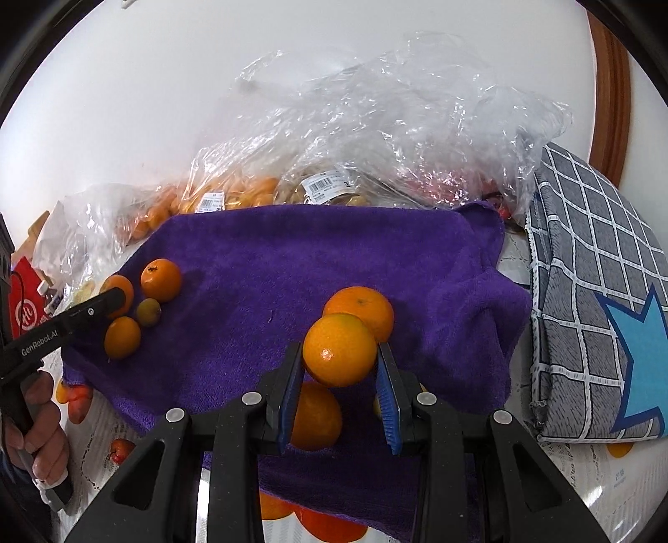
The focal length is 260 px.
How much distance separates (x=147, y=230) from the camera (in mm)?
317

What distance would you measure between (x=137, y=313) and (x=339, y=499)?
212 millimetres

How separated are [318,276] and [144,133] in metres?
0.463

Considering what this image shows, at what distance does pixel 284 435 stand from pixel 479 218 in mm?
214

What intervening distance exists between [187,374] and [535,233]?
0.294 m

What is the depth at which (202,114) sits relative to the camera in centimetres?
30.8

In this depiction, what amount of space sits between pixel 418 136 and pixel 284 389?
258 millimetres

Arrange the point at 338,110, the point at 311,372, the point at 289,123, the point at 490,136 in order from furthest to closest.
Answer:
the point at 289,123, the point at 338,110, the point at 490,136, the point at 311,372

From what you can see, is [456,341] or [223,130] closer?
[456,341]

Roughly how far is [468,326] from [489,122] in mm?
174

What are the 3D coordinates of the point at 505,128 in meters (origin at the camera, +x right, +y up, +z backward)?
(0.141, 0.131, -0.155)

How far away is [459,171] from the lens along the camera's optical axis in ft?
0.690

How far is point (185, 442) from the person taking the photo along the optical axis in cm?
5.4

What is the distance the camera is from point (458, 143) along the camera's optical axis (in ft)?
0.639

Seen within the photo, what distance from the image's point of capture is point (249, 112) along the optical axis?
277 millimetres

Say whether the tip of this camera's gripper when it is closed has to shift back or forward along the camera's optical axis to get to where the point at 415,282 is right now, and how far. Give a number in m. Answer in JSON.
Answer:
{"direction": "forward", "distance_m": 0.055}

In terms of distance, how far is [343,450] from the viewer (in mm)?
111

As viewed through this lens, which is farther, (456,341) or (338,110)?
(338,110)

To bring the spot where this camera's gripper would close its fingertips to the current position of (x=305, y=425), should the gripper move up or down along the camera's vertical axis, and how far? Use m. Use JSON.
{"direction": "down", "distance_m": 0.023}

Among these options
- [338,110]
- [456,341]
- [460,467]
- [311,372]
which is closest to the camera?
[460,467]

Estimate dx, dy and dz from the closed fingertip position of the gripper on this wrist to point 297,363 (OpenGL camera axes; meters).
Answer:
(-0.018, 0.004, 0.029)

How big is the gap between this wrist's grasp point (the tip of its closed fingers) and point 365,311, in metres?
0.027

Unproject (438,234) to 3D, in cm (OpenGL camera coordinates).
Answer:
(8.0, 4.0, -19.3)

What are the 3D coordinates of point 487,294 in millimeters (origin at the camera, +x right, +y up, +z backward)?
(80, -6, -123)

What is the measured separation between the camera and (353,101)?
9.68 inches

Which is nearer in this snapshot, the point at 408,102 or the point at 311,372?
the point at 311,372

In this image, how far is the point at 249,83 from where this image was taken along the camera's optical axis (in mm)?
245
